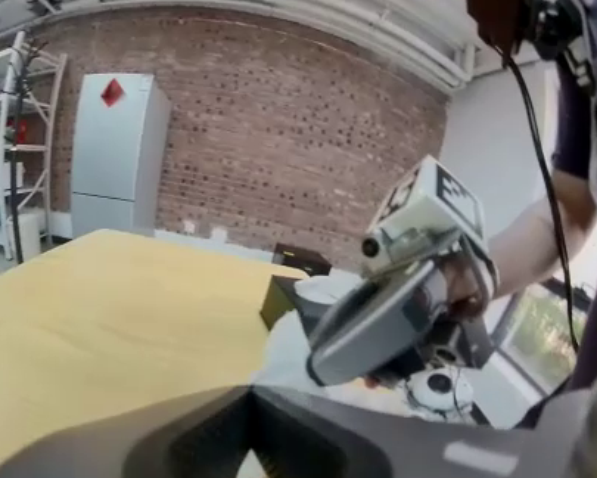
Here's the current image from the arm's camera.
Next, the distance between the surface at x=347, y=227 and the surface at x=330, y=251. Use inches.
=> Approximately 11.0 in.
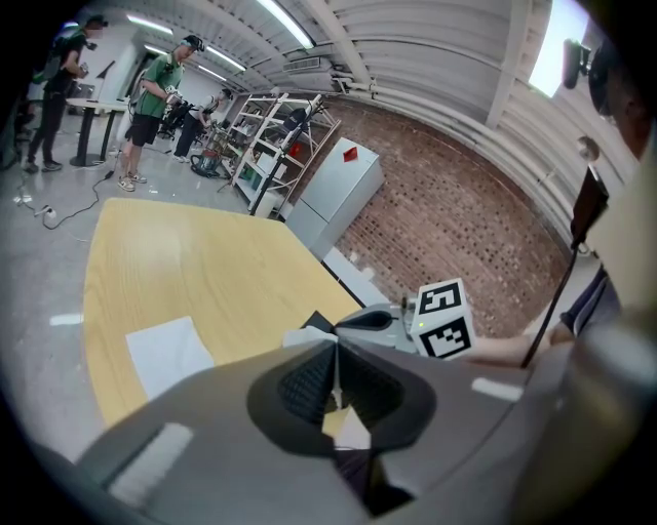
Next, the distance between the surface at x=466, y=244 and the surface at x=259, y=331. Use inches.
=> Approximately 79.4 in.
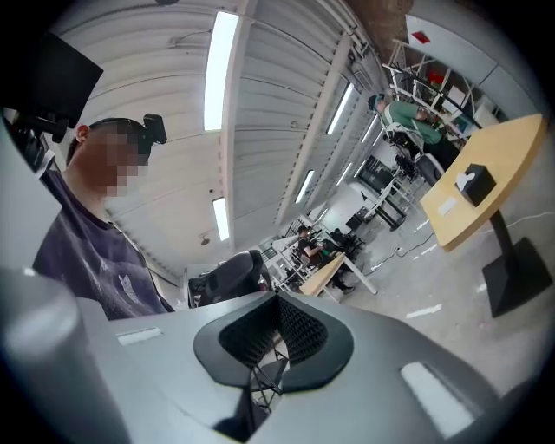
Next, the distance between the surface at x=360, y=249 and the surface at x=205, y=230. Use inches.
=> Approximately 183.9 in.
